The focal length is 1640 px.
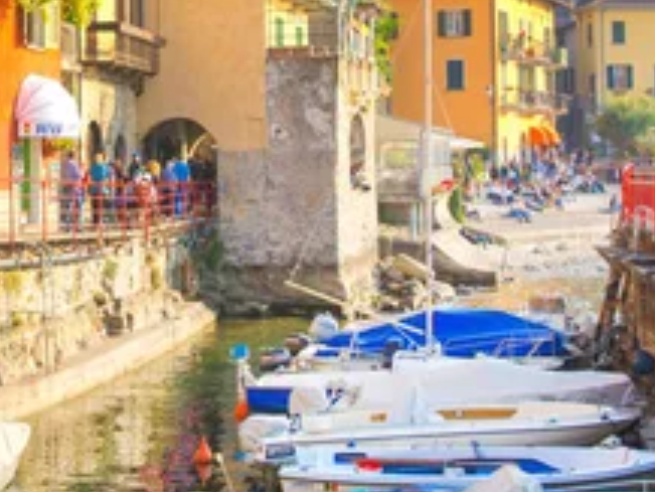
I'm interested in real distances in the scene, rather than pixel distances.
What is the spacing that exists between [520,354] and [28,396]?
1086 cm

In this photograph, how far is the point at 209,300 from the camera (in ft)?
149

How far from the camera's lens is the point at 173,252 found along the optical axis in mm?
42428

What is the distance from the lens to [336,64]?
45900 mm

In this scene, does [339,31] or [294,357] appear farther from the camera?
[339,31]

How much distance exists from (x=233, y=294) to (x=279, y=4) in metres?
8.94

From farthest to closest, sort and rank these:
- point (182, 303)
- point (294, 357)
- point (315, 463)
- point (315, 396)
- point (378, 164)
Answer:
point (378, 164) > point (182, 303) > point (294, 357) > point (315, 396) > point (315, 463)

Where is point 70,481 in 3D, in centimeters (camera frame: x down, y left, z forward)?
(327, 355, 2278)

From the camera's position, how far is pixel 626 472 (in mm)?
20573

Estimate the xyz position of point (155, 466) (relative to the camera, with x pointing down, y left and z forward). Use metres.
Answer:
(3.22, 2.52, 24.13)

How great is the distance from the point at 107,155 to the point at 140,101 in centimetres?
359

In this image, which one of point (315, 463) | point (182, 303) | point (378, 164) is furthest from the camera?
point (378, 164)

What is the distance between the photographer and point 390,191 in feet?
191

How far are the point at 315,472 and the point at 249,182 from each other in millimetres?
26757

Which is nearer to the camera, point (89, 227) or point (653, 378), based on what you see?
point (653, 378)

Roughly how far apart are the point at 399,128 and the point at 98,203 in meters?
23.0

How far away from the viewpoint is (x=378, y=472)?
20314mm

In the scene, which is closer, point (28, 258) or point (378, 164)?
point (28, 258)

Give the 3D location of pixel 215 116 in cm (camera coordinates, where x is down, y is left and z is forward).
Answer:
(-372, 319, 4708)

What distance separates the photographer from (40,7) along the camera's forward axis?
116 feet

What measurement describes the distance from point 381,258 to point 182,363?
768 inches

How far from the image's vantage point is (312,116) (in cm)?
4623

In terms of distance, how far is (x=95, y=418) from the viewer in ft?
91.6
